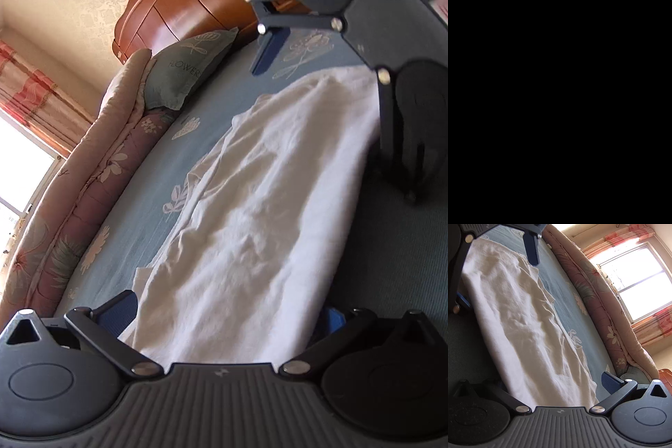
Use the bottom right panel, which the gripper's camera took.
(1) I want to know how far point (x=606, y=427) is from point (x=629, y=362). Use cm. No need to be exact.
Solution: approximately 88 cm
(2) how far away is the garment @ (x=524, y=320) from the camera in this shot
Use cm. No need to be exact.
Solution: approximately 19 cm
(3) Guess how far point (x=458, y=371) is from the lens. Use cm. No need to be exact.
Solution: approximately 8 cm
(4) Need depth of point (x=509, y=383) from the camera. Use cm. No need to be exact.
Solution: approximately 10 cm
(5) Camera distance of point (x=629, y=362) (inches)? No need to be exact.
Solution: approximately 31 in
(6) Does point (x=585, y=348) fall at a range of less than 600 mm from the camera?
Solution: yes
